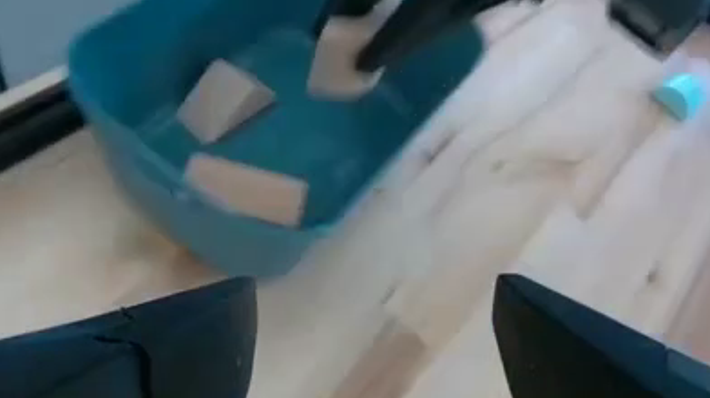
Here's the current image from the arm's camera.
Please say if the teal tub at (245, 4) is on the left or right of the tool.
Left
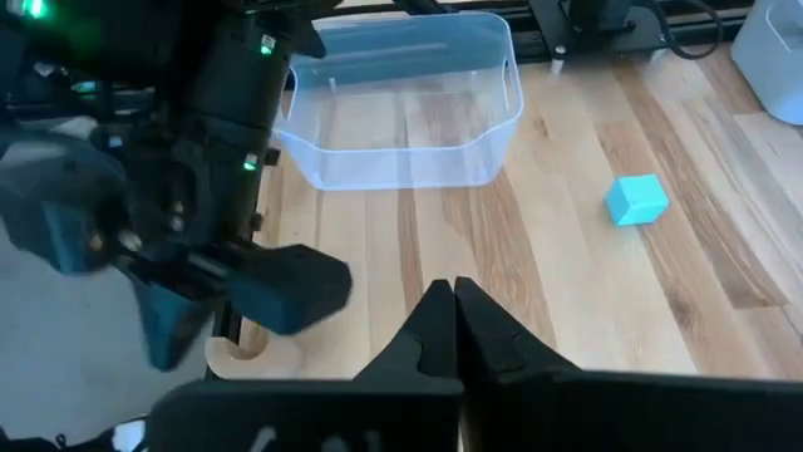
Please say if the cuboid at (636, 200) is on the left or right of the tool.
Right
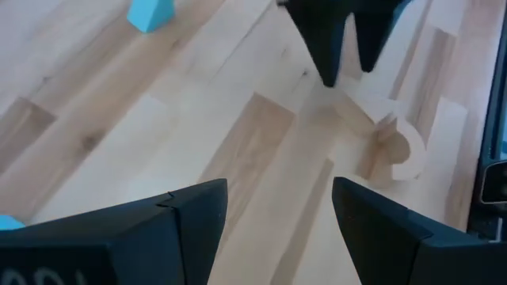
Please say if the pale cyan block at (152, 12) is on the left or right of the tool.
Left
